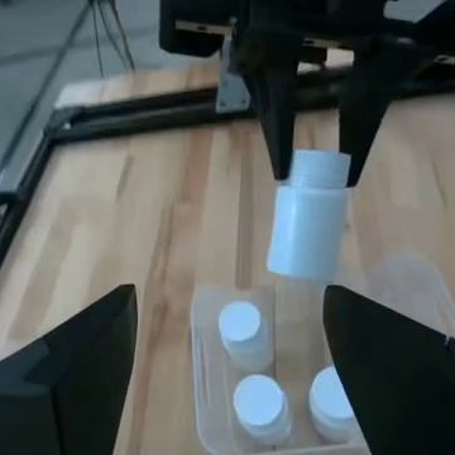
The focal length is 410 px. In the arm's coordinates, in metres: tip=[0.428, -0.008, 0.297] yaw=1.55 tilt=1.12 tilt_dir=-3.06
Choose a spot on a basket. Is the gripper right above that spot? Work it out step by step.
Basket: pixel (210, 381)
Going straight down, the gripper lands: below the picture
Offset right in the picture ≈ -0.058 m
Offset up in the picture ≈ 0.103 m
Picture right, in the arm's axes = (cos(yaw), sin(yaw)) = (cos(1.55), sin(1.55)) = (0.021, 1.000)
Picture up, in the arm's axes = (-sin(yaw), cos(yaw)) = (-1.000, 0.021)
Move = offset right × picture right + offset up × picture up = -0.058 × (0.021, 1.000) + 0.103 × (-1.000, 0.021) = (-0.104, -0.056) m
Goal = tip + move = (0.428, -0.008) + (-0.104, -0.056) = (0.324, -0.064) m
Distance to move = √((-0.104)² + (-0.056)²) = 0.118 m
Lined up (within 0.02 m)? 0.118 ≥ 0.02, so no
